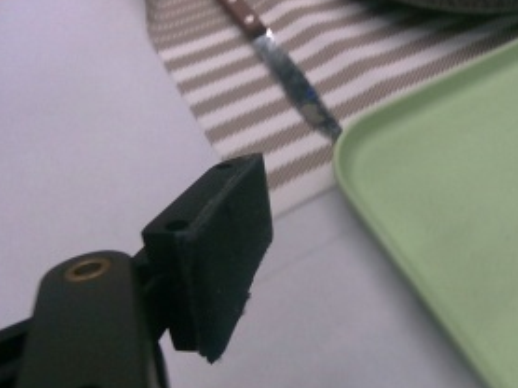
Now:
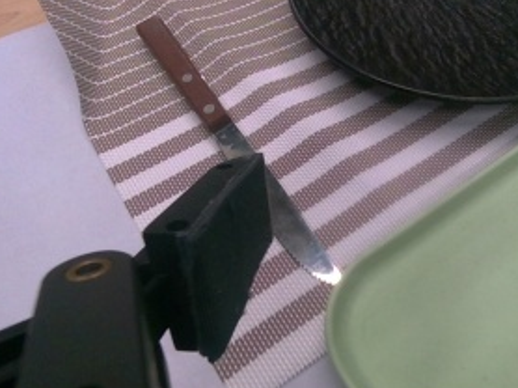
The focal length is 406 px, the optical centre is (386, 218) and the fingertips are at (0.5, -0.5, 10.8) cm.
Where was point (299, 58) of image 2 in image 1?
out of view
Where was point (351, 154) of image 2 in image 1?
[364, 57]
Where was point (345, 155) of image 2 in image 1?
[359, 58]
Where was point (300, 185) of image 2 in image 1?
[321, 77]
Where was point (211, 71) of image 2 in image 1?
out of view
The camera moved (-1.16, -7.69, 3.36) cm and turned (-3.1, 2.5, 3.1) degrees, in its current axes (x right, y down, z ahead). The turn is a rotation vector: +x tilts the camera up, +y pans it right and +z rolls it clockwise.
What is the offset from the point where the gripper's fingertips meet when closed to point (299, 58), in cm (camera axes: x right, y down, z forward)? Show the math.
Match in image 1: out of view, so can't triangulate
Depth ≈ 23.9 cm
Right of the camera = (x - centre x) × depth / focal length = (299 - 386) × 23.9 / 406 = -5.1 cm
Down from the camera = (y - centre y) × depth / focal length = (58 - 218) × 23.9 / 406 = -9.4 cm
From the fingertips = (right, down, depth) - fingertips = (-5.1, -9.4, 23.9) - (0.5, -0.5, 10.8) = (-5.6, -8.9, 13.1) cm
Between the fingers? no
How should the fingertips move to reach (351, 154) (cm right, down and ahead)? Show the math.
Match in image 1: (364, 57)
Lens distortion: small
With the camera's turn undone = (364, 57) rotated by (3.1, -2.5, -3.1) degrees = (336, 32)
Disparity in y = 32 - 154 = -122 px
Pixels from centre = 32 - 218 = -186 px
Depth = (focal length × move down - pixels from centre × move ahead) / disparity = (406 × (-7.69) - (-186) × 3.36) / (-122) = (-3122.14 - (-624.96)) / (-122) = -2497.18 / (-122) = 20.5 cm
Right of the camera = (x - centre x) × depth / focal length = (351 - 386) × 20.5 / 406 = -1.8 cm
Down from the camera = (y - centre y) × depth / focal length = (154 - 218) × 20.5 / 406 = -3.2 cm
From the fingertips = (right, down, depth) - fingertips = (-1.8, -3.2, 20.5) - (0.5, -0.5, 10.8) = (-2.3, -2.7, 9.7) cm
Between the fingers? no
